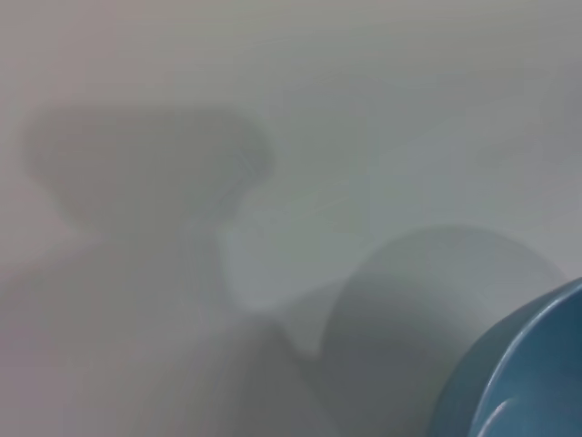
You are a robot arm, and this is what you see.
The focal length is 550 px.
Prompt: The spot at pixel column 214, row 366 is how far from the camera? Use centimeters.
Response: The range from the camera to the spot at pixel column 214, row 366 is 22.1 cm.

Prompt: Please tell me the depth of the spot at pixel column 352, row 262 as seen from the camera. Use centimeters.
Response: The range from the camera to the spot at pixel column 352, row 262 is 24.7 cm.

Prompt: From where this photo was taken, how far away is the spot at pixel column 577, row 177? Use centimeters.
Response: In camera coordinates, the spot at pixel column 577, row 177 has a depth of 28.8 cm.

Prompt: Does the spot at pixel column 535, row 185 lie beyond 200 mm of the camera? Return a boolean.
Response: True

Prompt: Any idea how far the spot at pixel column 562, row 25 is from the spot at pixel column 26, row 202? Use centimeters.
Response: Straight-line distance, the spot at pixel column 562, row 25 to the spot at pixel column 26, row 202: 29.2 cm.

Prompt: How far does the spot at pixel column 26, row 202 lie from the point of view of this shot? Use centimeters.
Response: Looking through the camera, the spot at pixel column 26, row 202 is about 22.1 cm away.

